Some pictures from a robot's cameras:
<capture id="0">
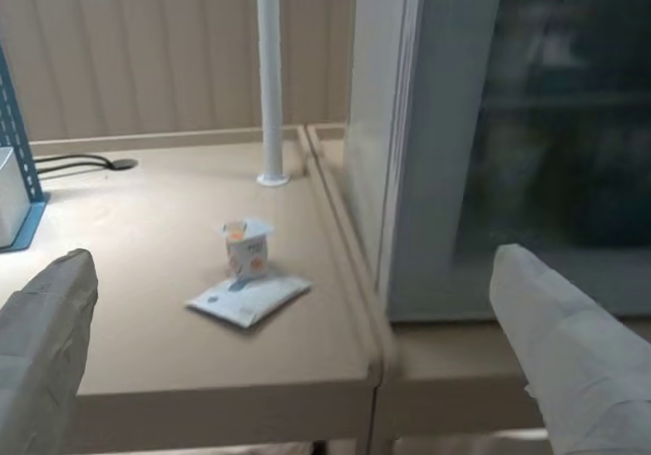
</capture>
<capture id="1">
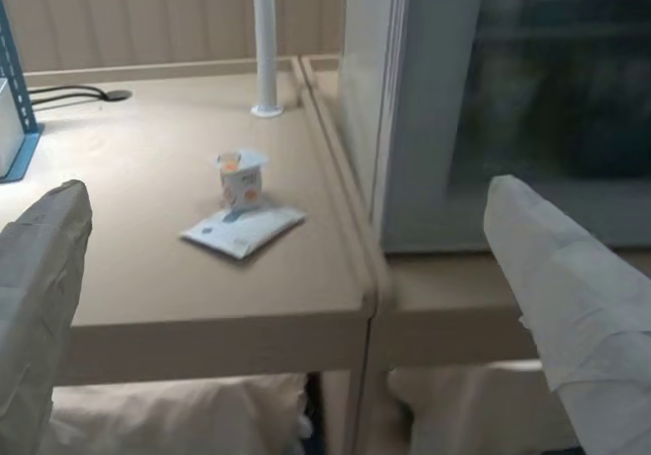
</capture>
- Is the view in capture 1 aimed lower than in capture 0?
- yes
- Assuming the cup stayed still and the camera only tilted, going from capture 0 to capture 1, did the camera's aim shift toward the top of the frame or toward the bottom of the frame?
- toward the bottom of the frame
